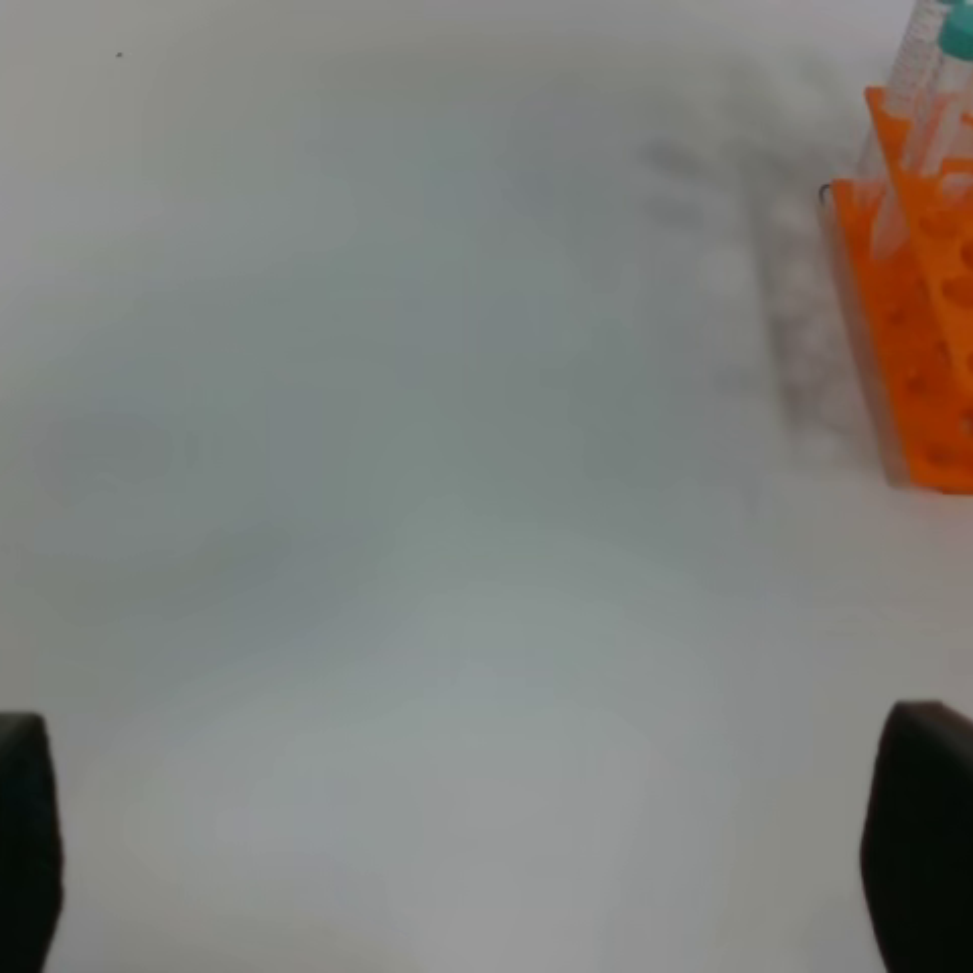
With the gripper camera fixed, should the cap near 971,35 be shifted right or left to centre it horizontally?
left
Which way in the image, up or down, should the robot move the cap near 971,35 to put it at the test tube rack near 961,319?
down
Is the test tube rack near 961,319 farther right than the robot hand? Yes or no?
yes
Does a 22 cm forward stroke of the gripper leave the fingertips short of the test tube rack near 961,319? Yes or no?
yes
